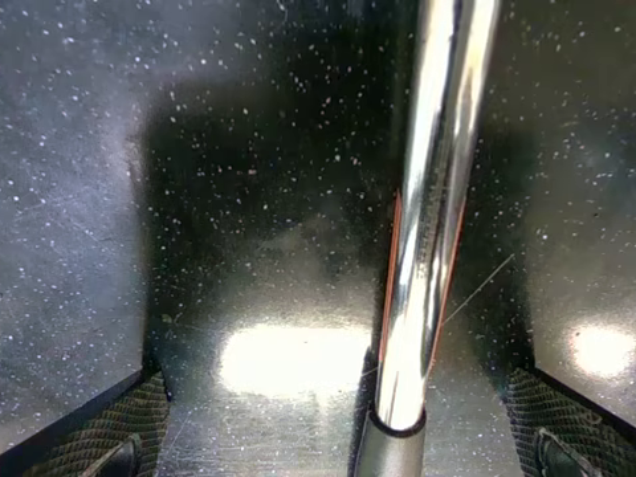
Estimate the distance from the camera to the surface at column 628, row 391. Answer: 0.098 m
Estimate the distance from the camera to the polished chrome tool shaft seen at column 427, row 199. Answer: 0.071 m
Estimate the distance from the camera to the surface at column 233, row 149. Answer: 0.073 m
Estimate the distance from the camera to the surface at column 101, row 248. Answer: 0.084 m
